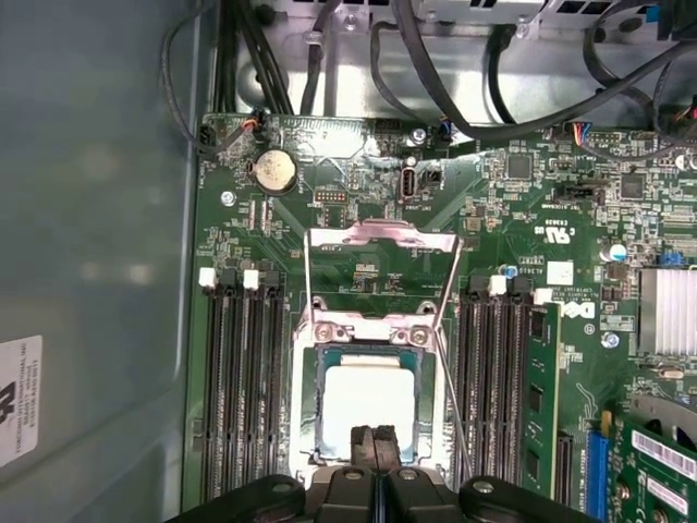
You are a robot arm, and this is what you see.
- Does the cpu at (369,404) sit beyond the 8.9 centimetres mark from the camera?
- Yes
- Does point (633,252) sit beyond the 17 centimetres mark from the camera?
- Yes
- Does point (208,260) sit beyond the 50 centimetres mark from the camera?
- No
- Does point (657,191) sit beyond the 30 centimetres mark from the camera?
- No
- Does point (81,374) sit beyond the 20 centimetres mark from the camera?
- No
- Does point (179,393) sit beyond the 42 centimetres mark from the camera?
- No
